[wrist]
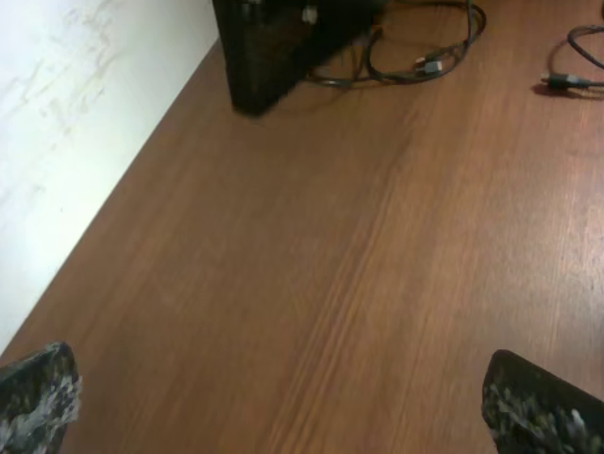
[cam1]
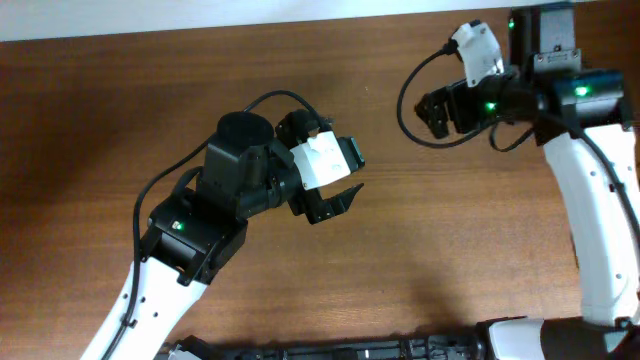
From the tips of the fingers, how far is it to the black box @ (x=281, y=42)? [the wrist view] I'd put it at 12.6 cm.
